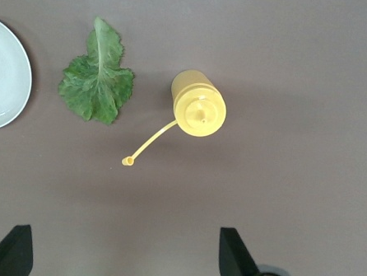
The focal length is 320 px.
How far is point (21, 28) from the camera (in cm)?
52.5
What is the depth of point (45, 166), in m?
0.588
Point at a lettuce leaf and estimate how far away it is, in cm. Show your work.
Position in the image: (96, 80)
Edges: (77, 115), (121, 43)
Span in pixels = sqrt((121 - 77)^2 + (115 - 43)^2) = 84 px
True span ≈ 14.3 cm
Distance = focal length * true span / span in pixels = 320 * 14.3 / 84 = 54.5 cm
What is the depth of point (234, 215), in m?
0.600
